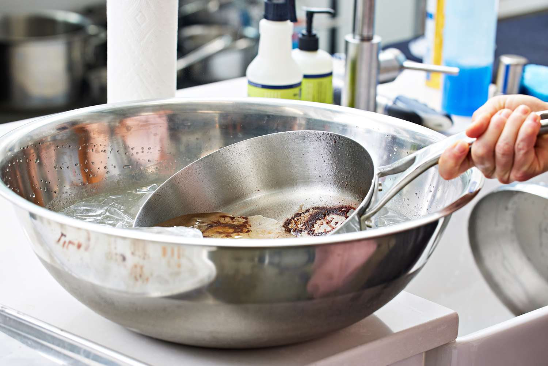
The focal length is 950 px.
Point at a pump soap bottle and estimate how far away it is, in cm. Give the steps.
Pixel: (314, 62)
Endpoints: (308, 7), (318, 101)
Size in pixels = √((318 − 308)² + (101 − 7)²) = 95 px
Physical size ≈ 15.5 cm
Depth = focal length × physical size ÷ size in pixels = 950 × 15.5 ÷ 95 = 155.0 cm
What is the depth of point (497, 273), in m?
1.547
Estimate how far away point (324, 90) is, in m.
1.580
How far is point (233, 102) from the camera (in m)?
1.281
